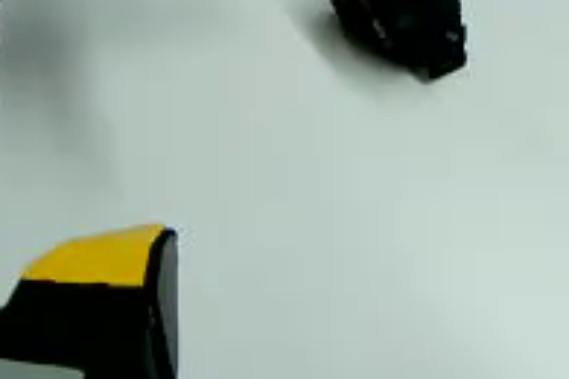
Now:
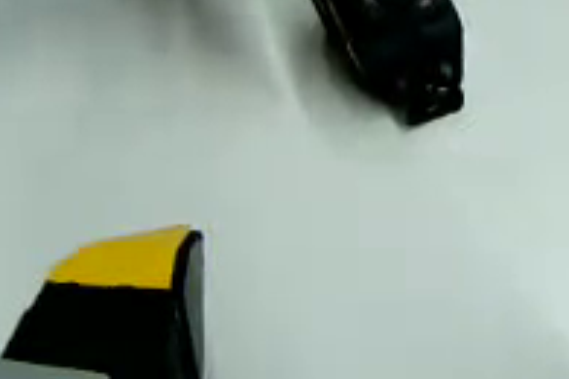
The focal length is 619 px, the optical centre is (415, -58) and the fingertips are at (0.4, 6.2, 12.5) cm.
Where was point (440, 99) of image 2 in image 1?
[451, 57]
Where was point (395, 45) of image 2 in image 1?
[413, 18]
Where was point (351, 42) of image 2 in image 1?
[378, 19]
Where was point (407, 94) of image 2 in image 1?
[425, 57]
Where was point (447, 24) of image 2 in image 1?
[450, 1]
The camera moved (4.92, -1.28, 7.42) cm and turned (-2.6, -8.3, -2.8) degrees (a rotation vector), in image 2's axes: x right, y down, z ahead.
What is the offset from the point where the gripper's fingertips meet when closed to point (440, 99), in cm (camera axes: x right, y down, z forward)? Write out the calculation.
In image 1: (451, 57)
Lens distortion: small
Without the rotation = (451, 57) rotated by (2.6, 8.3, 2.8) degrees = (537, 34)
Disparity in x = 537 - 440 = 97 px
Pixels from centre = 537 - 415 = 122 px
Depth = (focal length × move right - pixels from centre × move ahead) / disparity = (619 × 4.92 - 122 × 7.42) / 97 = (3045.48 - 905.24) / 97 = 2140.24 / 97 = 22.1 cm
Right of the camera ≈ 0.9 cm
Down from the camera ≈ 5.8 cm
Offset = (right, down, depth) - fingertips = (0.9, 5.8, 22.1) - (0.4, 6.2, 12.5) = (0.5, -0.4, 9.6) cm
Between the fingers? no
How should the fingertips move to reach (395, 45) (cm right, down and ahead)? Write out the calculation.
In image 1: (413, 18)
Lens distortion: small
Without the rotation = (413, 18) rotated by (2.6, 8.3, 2.8) degrees = (500, -8)
Disparity in x = 500 - 395 = 105 px
Pixels from centre = 500 - 415 = 85 px
Depth = (focal length × move right - pixels from centre × move ahead) / disparity = (619 × 4.92 - 85 × 7.42) / 105 = (3045.48 - 630.7) / 105 = 2414.78 / 105 = 23.0 cm
Right of the camera = (x - centre x) × depth / focal length = (395 - 415) × 23.0 / 619 = -0.7 cm
Down from the camera = (y - centre y) × depth / focal length = (45 - (-58)) × 23.0 / 619 = 3.8 cm
Offset = (right, down, depth) - fingertips = (-0.7, 3.8, 23.0) - (0.4, 6.2, 12.5) = (-1.1, -2.4, 10.5) cm
Between the fingers? no
